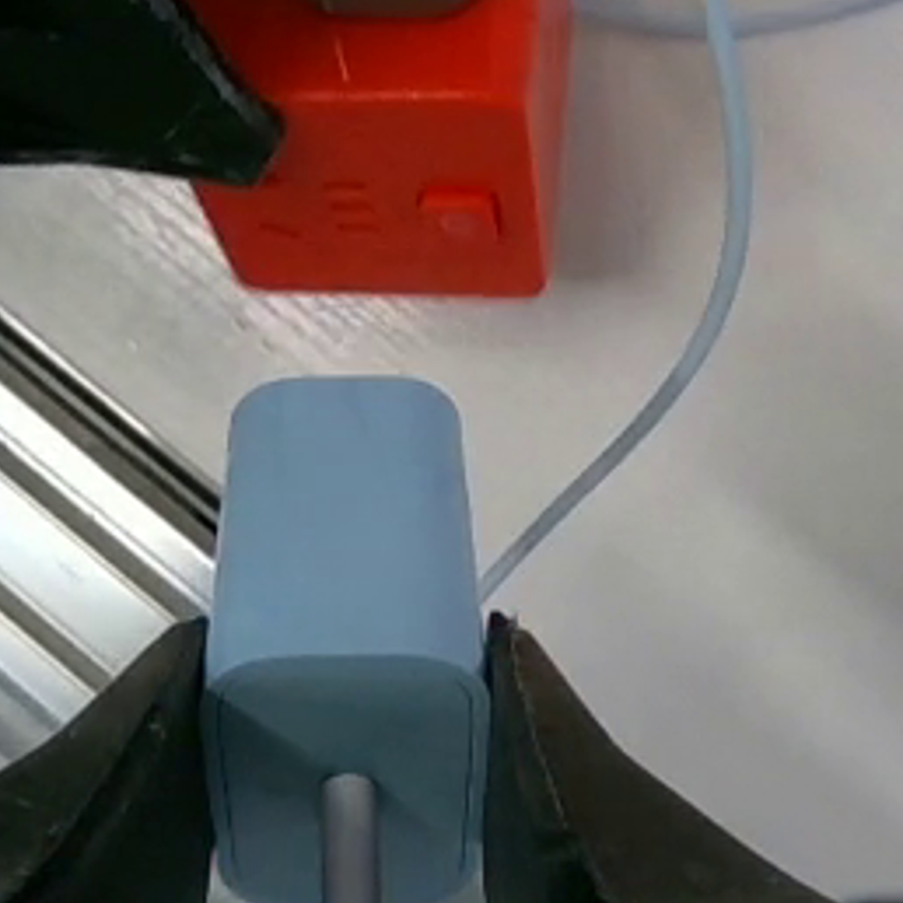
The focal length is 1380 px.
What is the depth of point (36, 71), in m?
0.190
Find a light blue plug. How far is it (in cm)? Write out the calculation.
Position in the image: (344, 631)
Opposite edges: (208, 645), (481, 645)
Size in pixels = 481 - 208 = 273 px
True size ≈ 2.5 cm
Distance = focal length × true size / size in pixels = 1380 × 2.5 / 273 = 12.6 cm
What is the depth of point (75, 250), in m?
0.315
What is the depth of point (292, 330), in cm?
30.5
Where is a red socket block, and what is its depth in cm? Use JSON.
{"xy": [414, 176], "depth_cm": 21.4}
